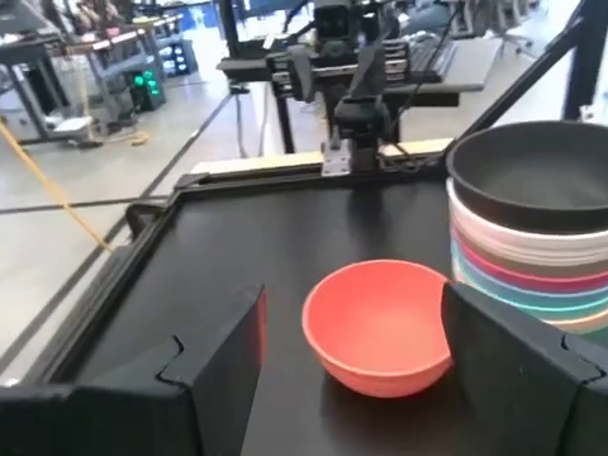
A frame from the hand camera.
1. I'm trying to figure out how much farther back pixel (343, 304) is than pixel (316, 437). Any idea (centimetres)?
approx. 8.0 cm
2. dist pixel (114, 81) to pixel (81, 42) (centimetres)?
approx. 65.4 cm
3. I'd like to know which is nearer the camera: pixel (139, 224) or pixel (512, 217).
pixel (512, 217)
